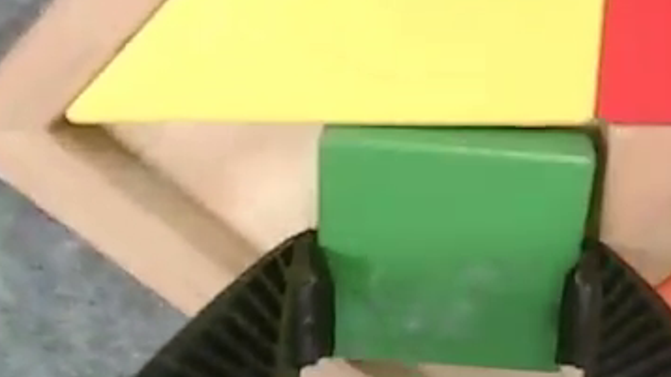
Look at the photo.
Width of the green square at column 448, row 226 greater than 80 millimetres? No
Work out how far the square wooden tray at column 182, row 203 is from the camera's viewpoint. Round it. It's about 13 centimetres away.
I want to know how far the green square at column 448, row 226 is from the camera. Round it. That's 12 centimetres.
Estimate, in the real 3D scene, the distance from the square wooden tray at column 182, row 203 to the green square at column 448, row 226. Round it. Around 4 centimetres.
